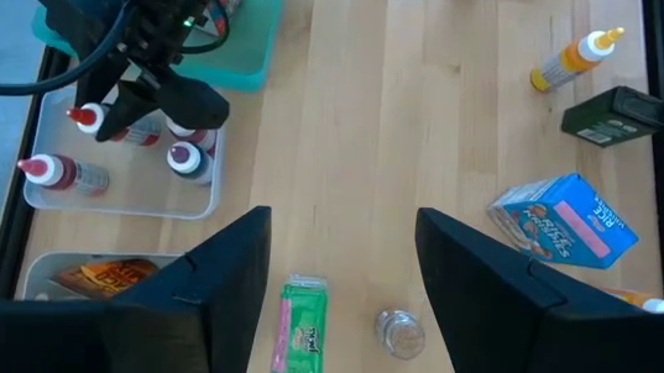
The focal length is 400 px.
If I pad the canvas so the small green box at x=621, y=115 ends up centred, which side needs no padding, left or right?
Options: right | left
left
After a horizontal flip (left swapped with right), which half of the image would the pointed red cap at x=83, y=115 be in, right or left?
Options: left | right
right
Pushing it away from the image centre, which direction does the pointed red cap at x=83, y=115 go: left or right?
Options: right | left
left
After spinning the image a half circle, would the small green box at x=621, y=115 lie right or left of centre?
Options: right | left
left
